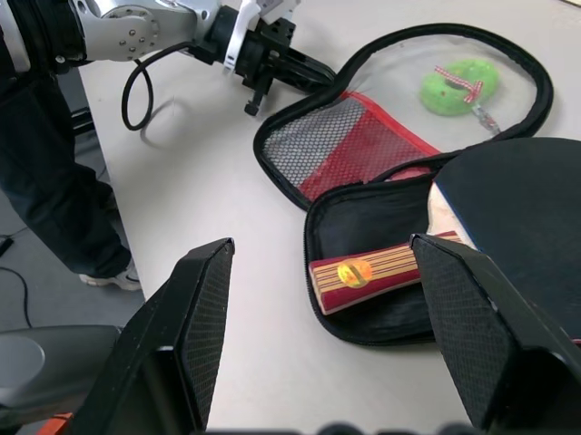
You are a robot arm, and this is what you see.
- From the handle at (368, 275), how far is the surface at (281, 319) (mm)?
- 67 mm.
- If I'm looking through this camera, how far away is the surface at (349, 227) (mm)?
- 260 mm.
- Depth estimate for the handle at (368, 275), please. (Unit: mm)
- 215 mm.
